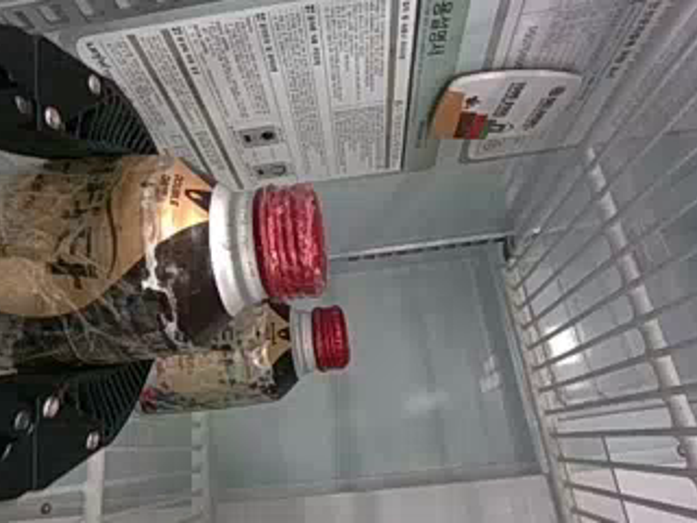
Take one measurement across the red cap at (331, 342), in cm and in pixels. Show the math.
Physical size ≈ 3.4 cm
Edge pixels: (328, 309), (334, 370)
Size in the image = √((334 - 328)² + (370 - 309)²) = 61 px
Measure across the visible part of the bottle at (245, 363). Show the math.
Physical size ≈ 12.7 cm
Edge pixels: (145, 412), (343, 316)
Size in the image = √((343 - 145)² + (412 - 316)²) = 220 px
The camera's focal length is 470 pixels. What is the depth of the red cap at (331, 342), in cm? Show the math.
Distance from the camera = focal length · physical size / size in the image = 470 · 3.4 / 61 = 26.2 cm
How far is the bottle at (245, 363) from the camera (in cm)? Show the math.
Distance from the camera = focal length · physical size / size in the image = 470 · 12.7 / 220 = 27.1 cm
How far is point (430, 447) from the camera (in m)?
0.391
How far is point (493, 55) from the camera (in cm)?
21.5
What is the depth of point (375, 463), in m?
0.392
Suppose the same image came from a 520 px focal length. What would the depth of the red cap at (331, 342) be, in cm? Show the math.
Distance from the camera = focal length · physical size / size in the image = 520 · 3.4 / 61 = 29.0 cm
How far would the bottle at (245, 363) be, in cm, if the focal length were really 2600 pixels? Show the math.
Distance from the camera = focal length · physical size / size in the image = 2600 · 12.7 / 220 = 150.1 cm
